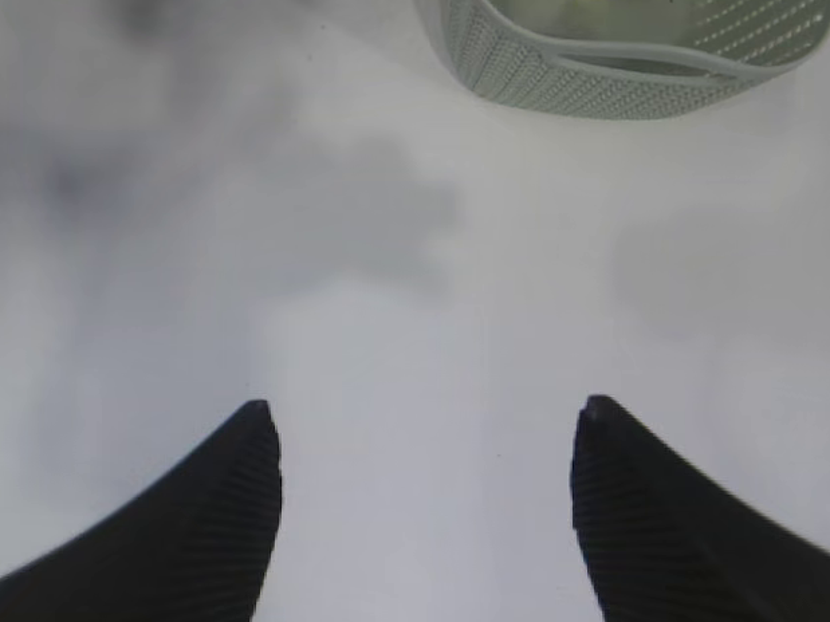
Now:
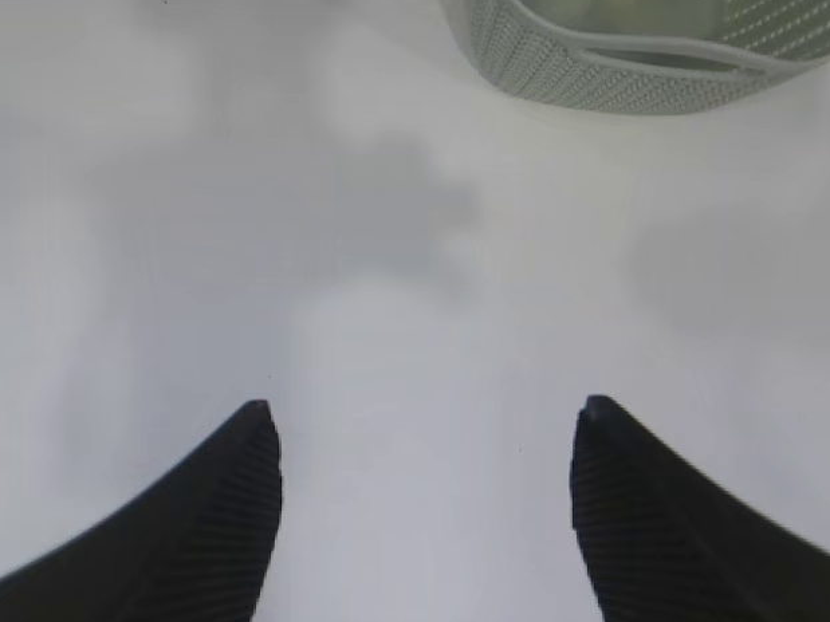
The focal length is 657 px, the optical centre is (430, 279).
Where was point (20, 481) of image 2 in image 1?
out of view
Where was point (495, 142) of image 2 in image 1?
[473, 147]
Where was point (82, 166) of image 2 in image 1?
[55, 174]
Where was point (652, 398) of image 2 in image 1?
[631, 399]
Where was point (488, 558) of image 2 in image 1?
[471, 562]
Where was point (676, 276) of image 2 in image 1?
[653, 278]
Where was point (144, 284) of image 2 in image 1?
[119, 293]
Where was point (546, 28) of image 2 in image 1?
[520, 35]
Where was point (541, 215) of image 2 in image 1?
[519, 219]
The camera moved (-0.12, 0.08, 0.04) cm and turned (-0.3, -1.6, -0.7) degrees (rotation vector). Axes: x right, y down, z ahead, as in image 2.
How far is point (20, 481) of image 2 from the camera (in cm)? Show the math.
Match in image 1: out of view, so can't triangulate
Depth by eye: about 27.3 cm
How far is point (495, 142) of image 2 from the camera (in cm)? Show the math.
Match in image 1: (473, 147)
Lens distortion: small
Corrected for the turn = (473, 147) rotated by (0.3, 1.6, 0.7) degrees = (493, 144)
Disparity in x = 493 - 495 = -2 px, too small to triangulate
Depth by eye: about 31.6 cm
